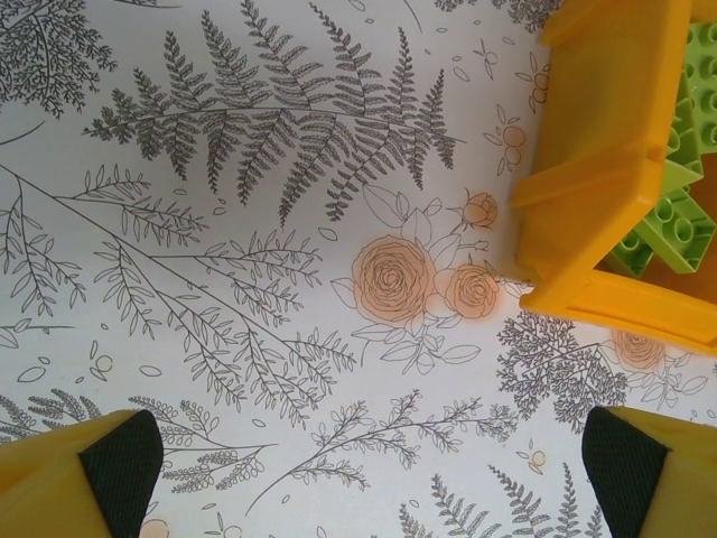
**Question:** The point at (319, 205) is it farther from camera than the point at (643, 494)? Write 1 for yes and 0 for no.
**Answer:** 1

